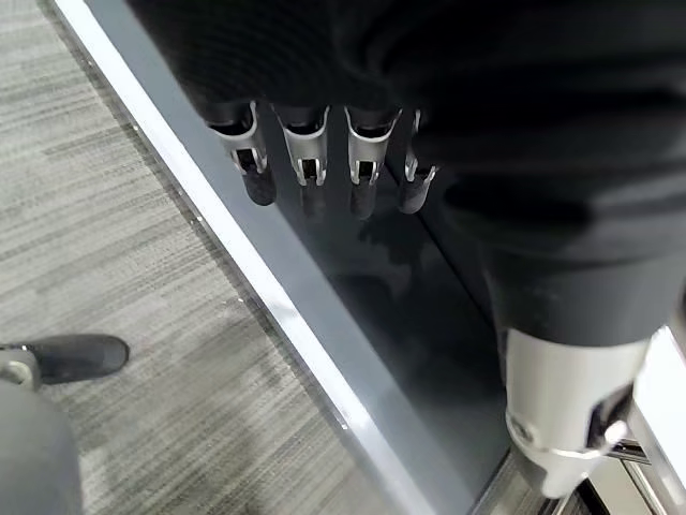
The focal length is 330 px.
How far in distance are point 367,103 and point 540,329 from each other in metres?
0.06

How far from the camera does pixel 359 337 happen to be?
0.43m

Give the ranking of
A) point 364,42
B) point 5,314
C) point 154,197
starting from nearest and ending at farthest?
1. point 364,42
2. point 5,314
3. point 154,197

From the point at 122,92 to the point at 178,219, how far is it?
0.590 ft

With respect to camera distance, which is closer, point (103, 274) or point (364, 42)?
point (364, 42)

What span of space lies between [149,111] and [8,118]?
0.24 metres

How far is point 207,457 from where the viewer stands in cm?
47.9

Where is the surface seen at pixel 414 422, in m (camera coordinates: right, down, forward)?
(0.083, 0.190, 0.438)

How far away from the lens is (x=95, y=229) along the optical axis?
0.48 m

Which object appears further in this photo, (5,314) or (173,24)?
(5,314)

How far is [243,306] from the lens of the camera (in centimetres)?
53.6

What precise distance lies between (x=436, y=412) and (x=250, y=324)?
1.007ft

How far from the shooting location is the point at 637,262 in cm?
5.0

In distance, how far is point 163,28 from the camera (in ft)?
0.20

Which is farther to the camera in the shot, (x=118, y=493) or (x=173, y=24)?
(x=118, y=493)

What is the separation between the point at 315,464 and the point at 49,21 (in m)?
0.79

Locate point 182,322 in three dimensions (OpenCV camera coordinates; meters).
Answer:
(-0.248, 0.068, 0.499)

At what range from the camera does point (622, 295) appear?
53mm

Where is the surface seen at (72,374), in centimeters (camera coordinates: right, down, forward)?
(-35.9, 12.7, 43.4)

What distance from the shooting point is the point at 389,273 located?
1.552ft

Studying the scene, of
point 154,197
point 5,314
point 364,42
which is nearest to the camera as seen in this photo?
point 364,42

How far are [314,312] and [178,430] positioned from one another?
0.871 feet

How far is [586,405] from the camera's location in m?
0.07
